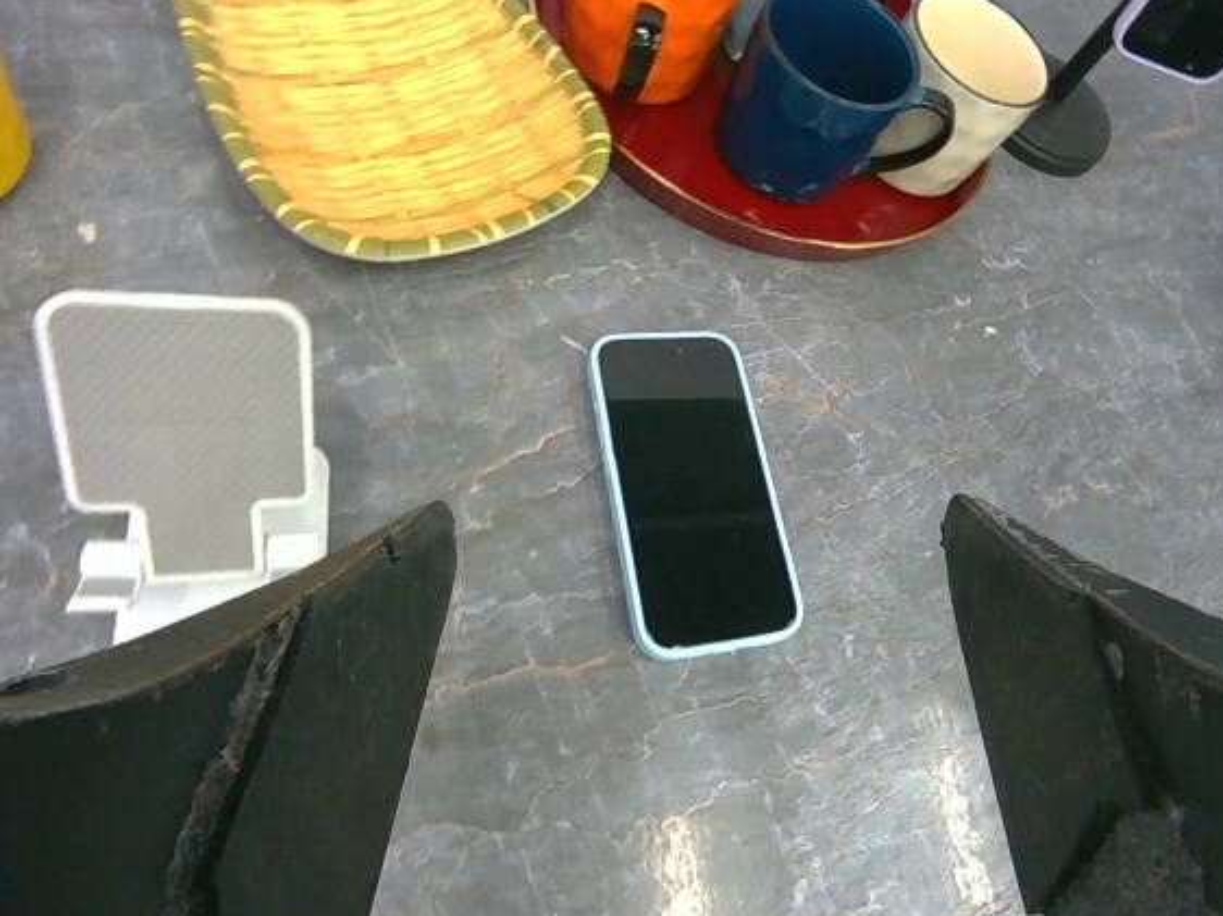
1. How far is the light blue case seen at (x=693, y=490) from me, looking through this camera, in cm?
38.0 cm
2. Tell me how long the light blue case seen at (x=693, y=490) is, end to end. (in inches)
5.9 in
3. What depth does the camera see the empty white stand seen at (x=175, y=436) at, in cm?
24.2 cm
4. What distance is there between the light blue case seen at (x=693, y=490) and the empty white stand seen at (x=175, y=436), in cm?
20.3 cm
